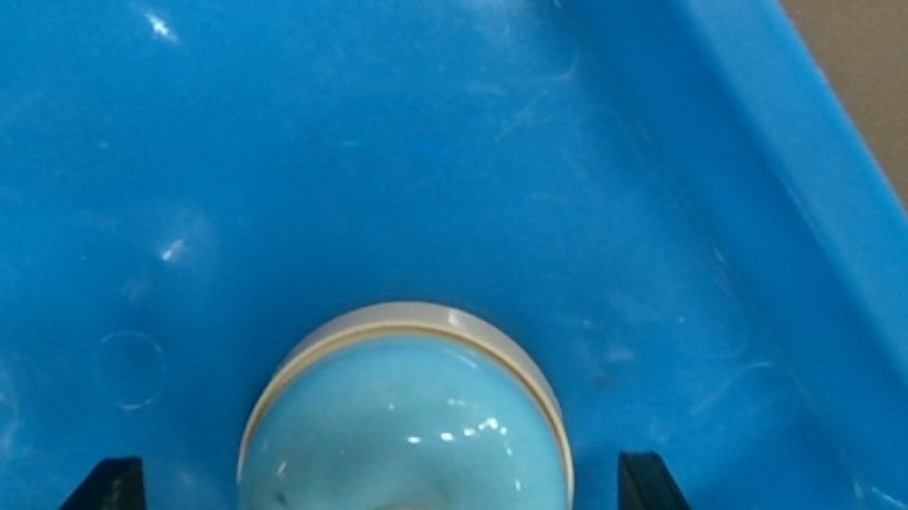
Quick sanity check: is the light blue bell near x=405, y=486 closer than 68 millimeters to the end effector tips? yep
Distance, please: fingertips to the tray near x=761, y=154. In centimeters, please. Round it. 10
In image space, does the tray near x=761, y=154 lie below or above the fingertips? above
